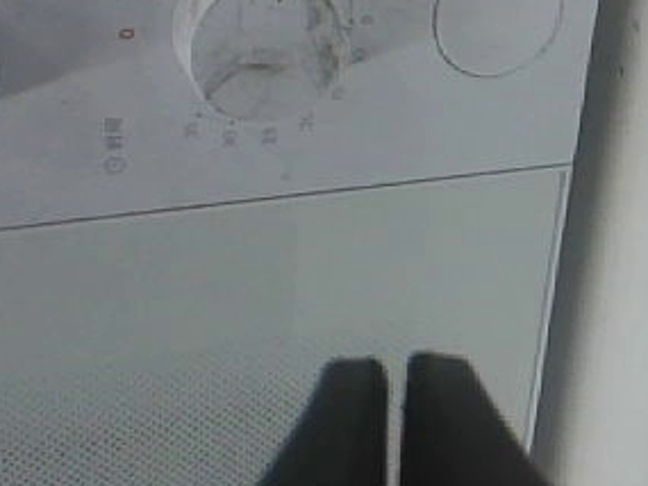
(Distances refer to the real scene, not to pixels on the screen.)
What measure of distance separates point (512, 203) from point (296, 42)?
91mm

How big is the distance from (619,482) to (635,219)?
0.082 m

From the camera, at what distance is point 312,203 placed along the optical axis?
0.949 ft

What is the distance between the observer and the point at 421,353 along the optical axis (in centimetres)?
32.6

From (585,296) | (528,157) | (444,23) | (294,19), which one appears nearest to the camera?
(294,19)

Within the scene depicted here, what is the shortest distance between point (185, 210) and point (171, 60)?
0.040 metres

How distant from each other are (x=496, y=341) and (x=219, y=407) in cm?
8.2

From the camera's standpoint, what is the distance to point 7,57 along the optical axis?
0.809 ft

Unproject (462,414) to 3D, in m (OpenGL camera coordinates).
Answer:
(0.012, -0.015, -0.103)

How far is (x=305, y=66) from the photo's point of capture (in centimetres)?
25.0

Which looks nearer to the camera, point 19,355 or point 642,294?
point 19,355

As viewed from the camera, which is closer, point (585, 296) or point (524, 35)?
point (524, 35)

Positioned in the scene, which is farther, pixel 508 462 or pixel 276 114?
pixel 276 114

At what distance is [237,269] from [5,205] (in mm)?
60

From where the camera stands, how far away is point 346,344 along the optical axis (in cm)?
31.7

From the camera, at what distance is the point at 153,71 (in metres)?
0.258

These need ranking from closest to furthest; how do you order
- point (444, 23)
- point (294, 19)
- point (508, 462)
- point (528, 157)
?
point (508, 462) < point (294, 19) < point (444, 23) < point (528, 157)

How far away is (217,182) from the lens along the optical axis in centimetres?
27.8

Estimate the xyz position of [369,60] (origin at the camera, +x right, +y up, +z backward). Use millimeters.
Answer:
(11, 44, -273)

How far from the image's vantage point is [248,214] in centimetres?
28.5

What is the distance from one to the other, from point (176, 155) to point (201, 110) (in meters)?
0.013

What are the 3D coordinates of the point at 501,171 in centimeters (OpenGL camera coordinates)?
(4.8, 1.9, -30.2)

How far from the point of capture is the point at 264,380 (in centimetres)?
31.4
